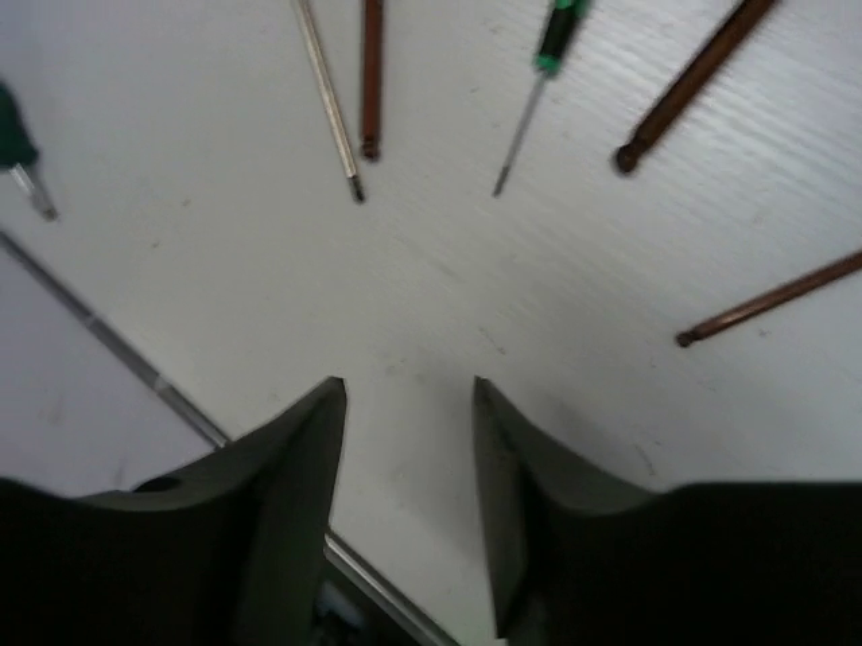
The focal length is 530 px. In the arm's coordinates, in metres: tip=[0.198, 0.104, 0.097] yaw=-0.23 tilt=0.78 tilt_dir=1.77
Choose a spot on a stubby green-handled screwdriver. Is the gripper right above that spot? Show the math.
Stubby green-handled screwdriver: pixel (19, 155)
Where the gripper would land: (495, 333)
Error right in the picture ≈ -0.288 m
Error up in the picture ≈ 0.086 m
Picture right, in the arm's axes = (cos(yaw), sin(yaw)) = (cos(-0.23), sin(-0.23)) = (0.974, -0.228)
Picture up, in the arm's axes = (-sin(yaw), cos(yaw)) = (0.228, 0.974)
Move = error right × picture right + error up × picture up = -0.288 × (0.974, -0.228) + 0.086 × (0.228, 0.974) = (-0.261, 0.149) m
Goal = tip + move = (0.198, 0.104) + (-0.261, 0.149) = (-0.063, 0.253) m
Distance to move = √((-0.261)² + 0.149²) = 0.301 m
Lined up (within 0.02 m)? 0.301 ≥ 0.02, so no
